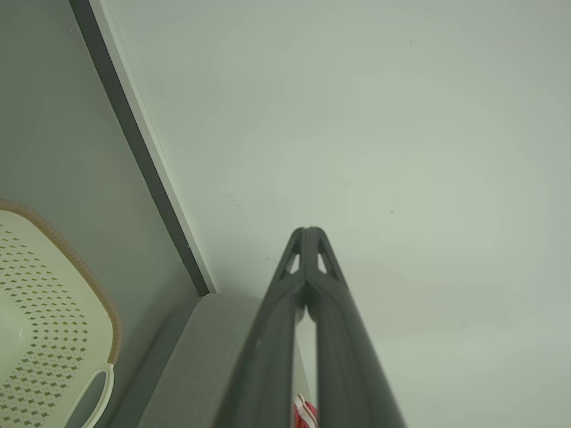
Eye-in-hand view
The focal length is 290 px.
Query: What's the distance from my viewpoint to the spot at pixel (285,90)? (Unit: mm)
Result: 576 millimetres
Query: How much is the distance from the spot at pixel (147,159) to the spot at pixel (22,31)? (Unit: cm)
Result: 29.3 centimetres
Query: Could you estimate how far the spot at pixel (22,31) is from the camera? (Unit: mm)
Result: 481 millimetres
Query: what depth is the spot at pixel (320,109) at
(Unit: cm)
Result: 58.3 centimetres
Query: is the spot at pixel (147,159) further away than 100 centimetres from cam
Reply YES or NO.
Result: NO
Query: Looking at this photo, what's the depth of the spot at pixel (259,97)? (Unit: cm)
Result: 58.8 centimetres
